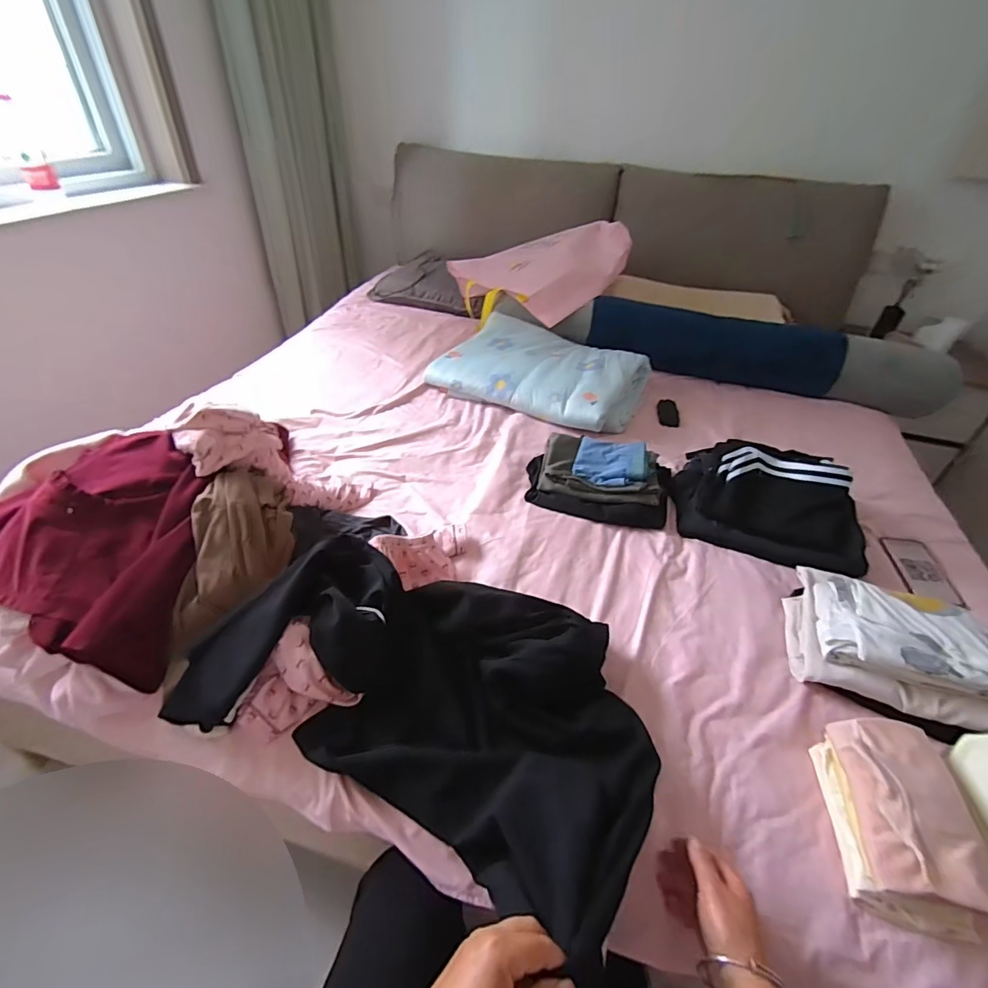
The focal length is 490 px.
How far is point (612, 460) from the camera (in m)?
0.99
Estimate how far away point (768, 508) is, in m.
0.89
